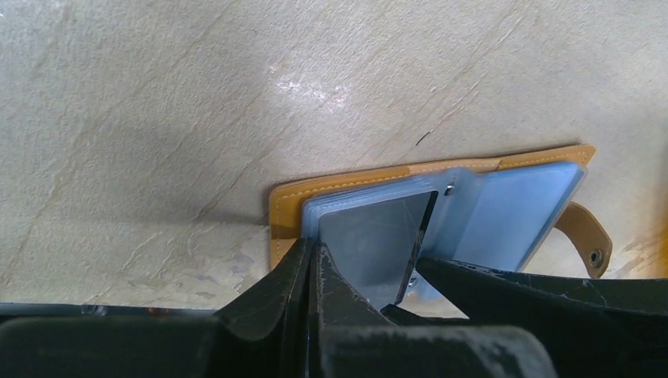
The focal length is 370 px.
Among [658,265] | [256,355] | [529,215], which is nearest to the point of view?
[256,355]

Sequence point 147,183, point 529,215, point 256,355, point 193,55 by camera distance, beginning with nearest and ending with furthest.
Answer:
point 256,355
point 193,55
point 147,183
point 529,215

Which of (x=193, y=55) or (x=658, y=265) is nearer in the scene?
(x=193, y=55)

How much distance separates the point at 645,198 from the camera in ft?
0.819

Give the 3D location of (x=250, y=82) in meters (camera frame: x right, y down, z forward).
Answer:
(-0.025, -0.031, 0.109)

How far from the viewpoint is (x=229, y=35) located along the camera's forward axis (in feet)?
0.324

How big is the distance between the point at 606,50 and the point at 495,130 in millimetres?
52

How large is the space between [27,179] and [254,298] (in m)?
0.079

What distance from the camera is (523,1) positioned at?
0.121 meters

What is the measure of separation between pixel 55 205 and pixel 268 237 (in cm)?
7.4

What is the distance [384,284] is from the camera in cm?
19.4

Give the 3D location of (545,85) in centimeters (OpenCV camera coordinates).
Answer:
(8.5, -4.2, 14.9)

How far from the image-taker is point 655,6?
141 millimetres

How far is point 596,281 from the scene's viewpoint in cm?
15.7

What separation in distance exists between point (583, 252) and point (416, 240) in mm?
105

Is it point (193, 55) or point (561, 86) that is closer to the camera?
point (193, 55)

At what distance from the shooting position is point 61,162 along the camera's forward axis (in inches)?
4.19

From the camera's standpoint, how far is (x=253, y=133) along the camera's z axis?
12.1 cm

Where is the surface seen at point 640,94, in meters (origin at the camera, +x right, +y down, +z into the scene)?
(0.144, -0.045, 0.173)

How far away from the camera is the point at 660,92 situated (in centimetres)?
17.7

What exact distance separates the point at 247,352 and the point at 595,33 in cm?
16.6

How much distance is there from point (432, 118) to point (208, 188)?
8.6cm

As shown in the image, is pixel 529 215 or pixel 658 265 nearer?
pixel 529 215
